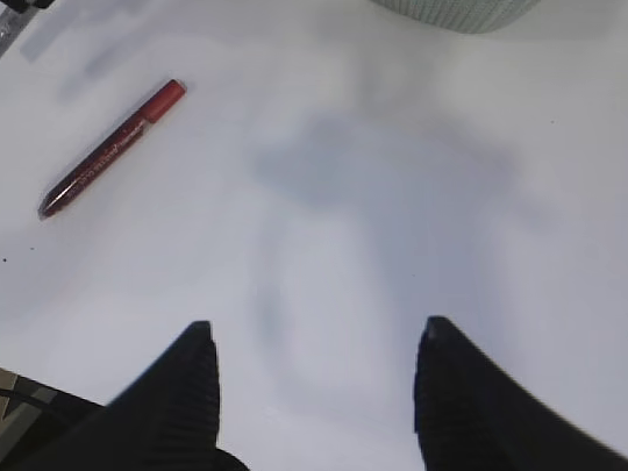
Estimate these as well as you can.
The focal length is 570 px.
- the spot at pixel (372, 97) range from camera (cm): 39.5
- lens-to-spot at pixel (564, 236) distance (cm): 38.1
- the spot at pixel (576, 148)–the spot at pixel (106, 187) distance (cm): 32.3
- the spot at pixel (140, 106) camera depth (cm): 40.3
- the spot at pixel (366, 101) depth (from camera) (cm): 39.5
- distance camera to the spot at pixel (576, 148) (cm): 38.5
- depth at the spot at pixel (106, 187) (cm): 40.0
